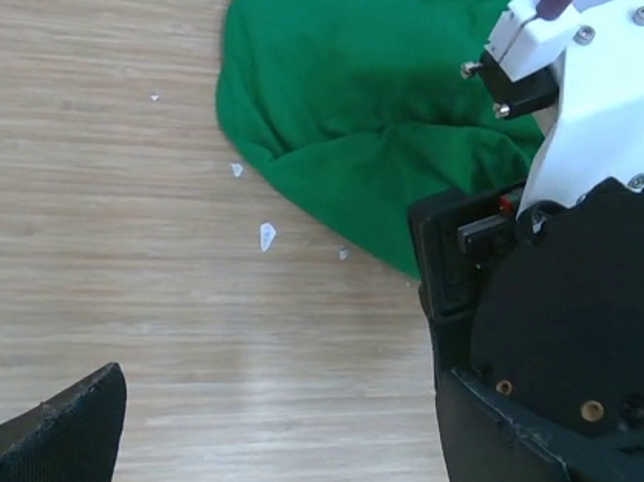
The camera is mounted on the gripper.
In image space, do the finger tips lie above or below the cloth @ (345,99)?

below

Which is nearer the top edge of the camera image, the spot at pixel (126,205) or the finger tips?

the spot at pixel (126,205)

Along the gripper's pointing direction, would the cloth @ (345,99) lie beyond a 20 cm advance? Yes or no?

yes

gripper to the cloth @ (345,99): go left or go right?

right

